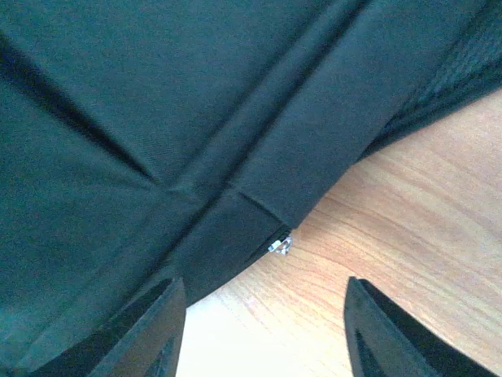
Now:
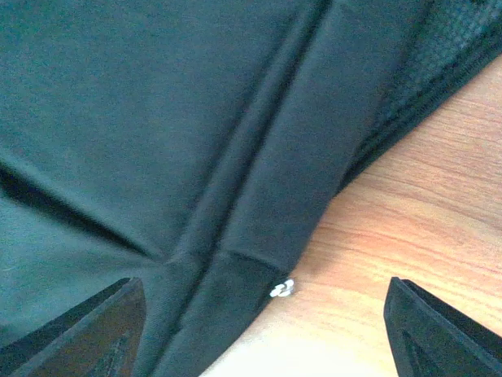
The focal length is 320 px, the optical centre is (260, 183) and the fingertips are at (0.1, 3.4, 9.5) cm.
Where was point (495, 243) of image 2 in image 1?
[486, 247]
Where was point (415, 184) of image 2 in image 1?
[425, 175]
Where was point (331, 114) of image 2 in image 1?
[375, 75]
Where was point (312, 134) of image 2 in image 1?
[351, 92]
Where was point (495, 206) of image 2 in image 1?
[496, 213]
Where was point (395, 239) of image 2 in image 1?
[393, 223]
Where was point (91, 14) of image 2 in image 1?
out of view
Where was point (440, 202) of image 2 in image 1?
[445, 198]
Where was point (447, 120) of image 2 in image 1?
[473, 121]
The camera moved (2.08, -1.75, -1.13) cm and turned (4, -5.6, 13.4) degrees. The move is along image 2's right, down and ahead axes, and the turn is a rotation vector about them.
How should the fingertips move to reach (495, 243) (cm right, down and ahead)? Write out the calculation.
Match in image 1: (486, 247)
Lens distortion: small
Corrected for the turn = (486, 247) rotated by (-4, 5.6, -13.4) degrees = (552, 213)
Shift in x = 552 − 495 = 57 px
Pixels from centre = 552 − 260 = 292 px
Depth = (focal length × move right − pixels from centre × move ahead) / shift = (320 × 2.08 − 292 × (-1.13)) / 57 = (665.6 − (-329.96)) / 57 = 995.56 / 57 = 17.5 cm
Right of the camera = (x − centre x) × depth / focal length = (495 − 260) × 17.5 / 320 = 12.9 cm
Down from the camera = (y − centre y) × depth / focal length = (243 − 183) × 17.5 / 320 = 3.3 cm
Offset = (right, down, depth) − fingertips = (12.9, 3.3, 17.5) − (0.1, 3.4, 9.5) = (12.8, -0.1, 8.0) cm
Would the fingertips close on that exact spot? no
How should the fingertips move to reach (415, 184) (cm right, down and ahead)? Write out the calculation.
Match in image 1: (425, 175)
Lens distortion: small
Corrected for the turn = (425, 175) rotated by (-4, 5.6, -13.4) degrees = (462, 153)
Shift in x = 462 − 415 = 47 px
Pixels from centre = 462 − 260 = 202 px
Depth = (focal length × move right − pixels from centre × move ahead) / shift = (320 × 2.08 − 202 × (-1.13)) / 47 = (665.6 − (-228.26)) / 47 = 893.86 / 47 = 19.0 cm
Right of the camera = (x − centre x) × depth / focal length = (415 − 260) × 19.0 / 320 = 9.2 cm
Down from the camera = (y − centre y) × depth / focal length = (184 − 183) × 19.0 / 320 = 0.1 cm
Offset = (right, down, depth) − fingertips = (9.2, 0.1, 19.0) − (0.1, 3.4, 9.5) = (9.1, -3.3, 9.5) cm
Would the fingertips close on that exact spot? no
